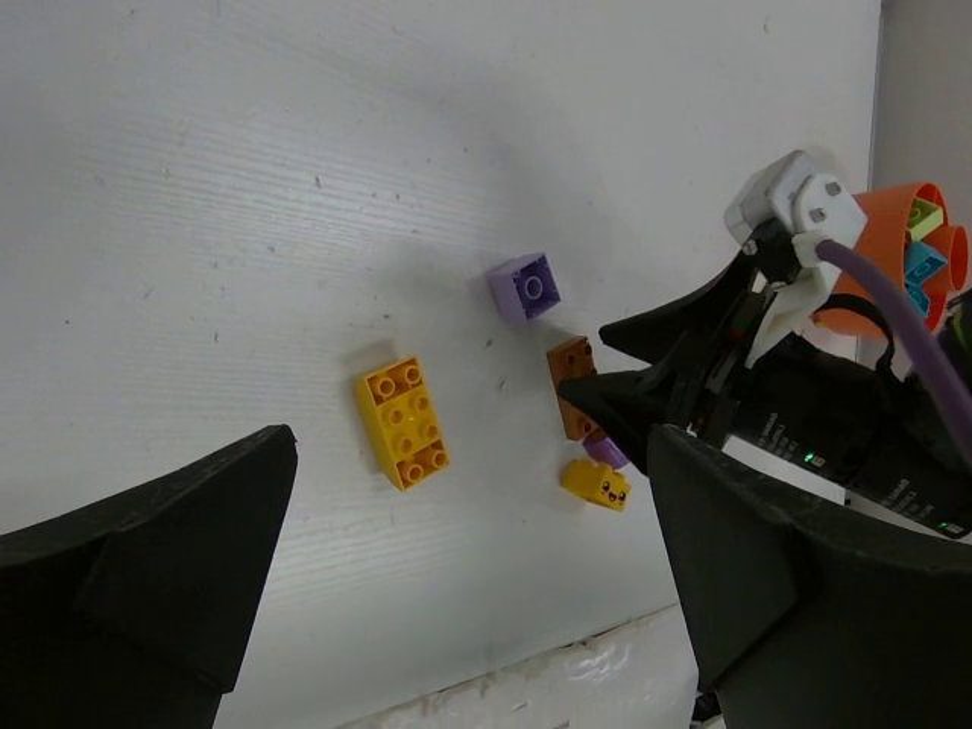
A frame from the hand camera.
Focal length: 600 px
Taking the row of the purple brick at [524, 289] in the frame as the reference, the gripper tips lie below it.
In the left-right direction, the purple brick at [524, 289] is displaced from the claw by 26 mm to the right.
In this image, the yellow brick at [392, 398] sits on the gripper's left.
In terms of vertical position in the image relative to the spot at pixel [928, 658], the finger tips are further up.
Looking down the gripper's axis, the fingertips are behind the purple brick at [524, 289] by 171 mm.
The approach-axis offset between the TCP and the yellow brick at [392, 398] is 96 mm.
